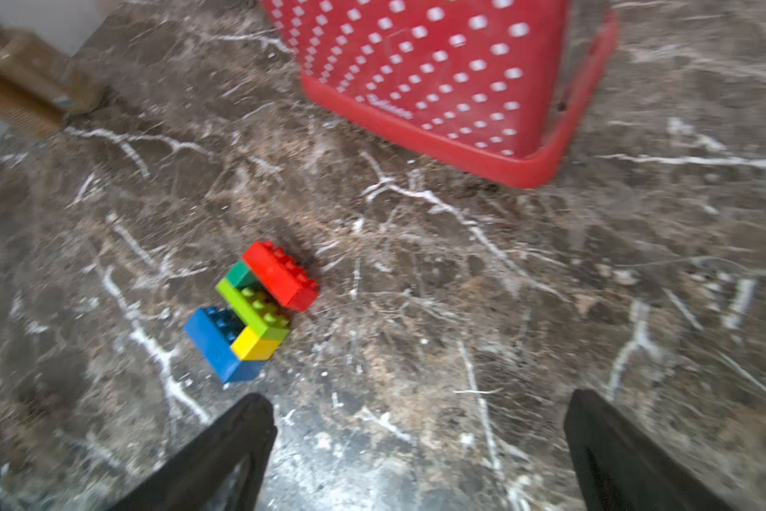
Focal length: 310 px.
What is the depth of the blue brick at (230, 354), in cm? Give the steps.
Real span ≈ 6.9 cm
Opposite edges: (198, 309), (249, 380)
Span in pixels = √((249 − 198)² + (380 − 309)²) = 87 px
Depth = focal length × real span ÷ span in pixels = 310 × 6.9 ÷ 87 = 24.6 cm
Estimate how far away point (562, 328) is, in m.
0.234
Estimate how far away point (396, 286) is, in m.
0.268
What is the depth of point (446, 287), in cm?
26.0
